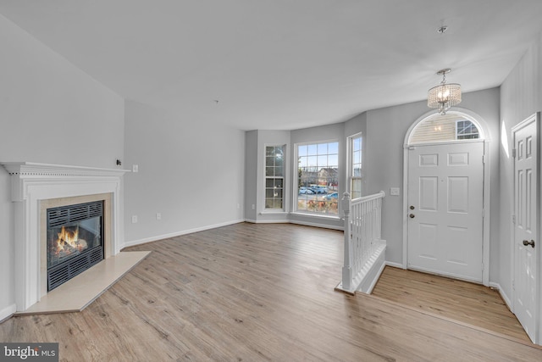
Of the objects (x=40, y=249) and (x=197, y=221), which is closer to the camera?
(x=40, y=249)

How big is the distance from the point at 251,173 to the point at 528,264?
5100 mm

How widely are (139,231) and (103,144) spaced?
1.61 m

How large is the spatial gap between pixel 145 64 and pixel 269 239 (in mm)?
3460

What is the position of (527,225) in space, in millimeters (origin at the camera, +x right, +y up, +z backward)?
(2480, -434, -2143)

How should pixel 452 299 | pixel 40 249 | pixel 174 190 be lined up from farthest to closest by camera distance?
1. pixel 174 190
2. pixel 452 299
3. pixel 40 249

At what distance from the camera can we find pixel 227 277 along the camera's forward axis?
271 cm

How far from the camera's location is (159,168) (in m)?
4.24

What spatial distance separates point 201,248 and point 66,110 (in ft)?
8.52

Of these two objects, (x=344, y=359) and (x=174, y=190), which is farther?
(x=174, y=190)

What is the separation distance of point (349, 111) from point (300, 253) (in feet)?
9.24

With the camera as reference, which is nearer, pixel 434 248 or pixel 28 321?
pixel 28 321

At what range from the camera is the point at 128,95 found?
355cm

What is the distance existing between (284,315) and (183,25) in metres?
2.68

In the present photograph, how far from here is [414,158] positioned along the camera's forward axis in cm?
351

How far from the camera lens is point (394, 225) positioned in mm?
3676

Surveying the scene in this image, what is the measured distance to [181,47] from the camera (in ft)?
7.28

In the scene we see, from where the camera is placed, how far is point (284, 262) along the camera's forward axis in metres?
3.24

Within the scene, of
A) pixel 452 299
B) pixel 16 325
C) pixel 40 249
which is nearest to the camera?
pixel 16 325

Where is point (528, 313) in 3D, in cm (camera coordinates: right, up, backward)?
(240, -123, -206)

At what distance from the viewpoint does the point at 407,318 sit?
1.93m

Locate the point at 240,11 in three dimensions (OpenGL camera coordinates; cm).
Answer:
(-24, 132, -173)

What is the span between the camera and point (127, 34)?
79.7 inches
